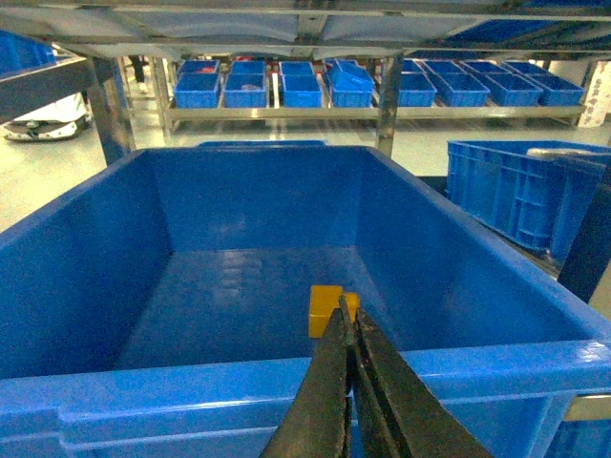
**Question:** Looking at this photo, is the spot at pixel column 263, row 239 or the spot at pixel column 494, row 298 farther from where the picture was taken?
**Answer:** spot at pixel column 263, row 239

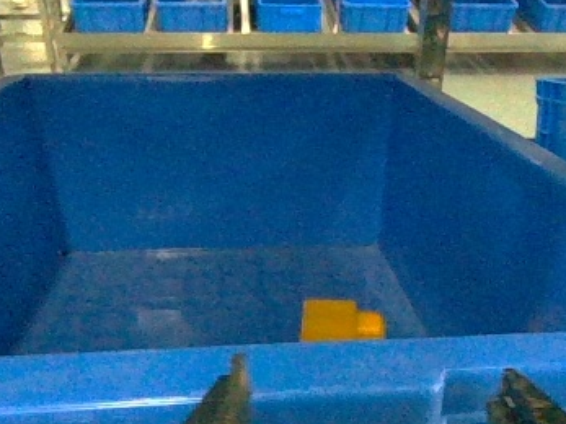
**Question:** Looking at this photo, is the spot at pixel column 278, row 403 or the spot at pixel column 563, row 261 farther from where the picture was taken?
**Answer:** spot at pixel column 563, row 261

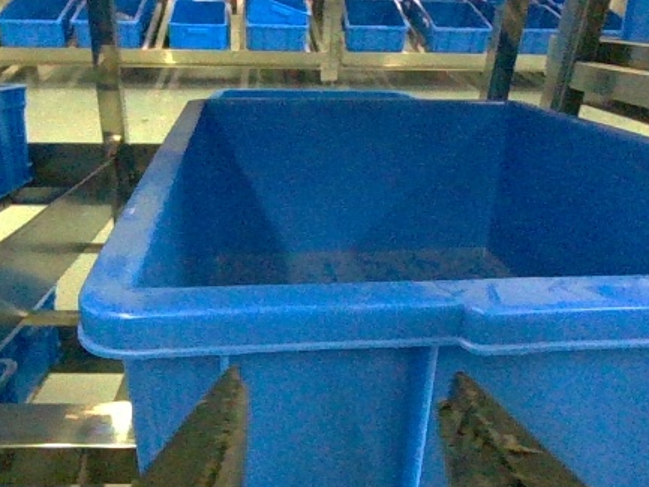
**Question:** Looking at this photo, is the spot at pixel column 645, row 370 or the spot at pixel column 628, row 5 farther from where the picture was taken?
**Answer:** spot at pixel column 628, row 5

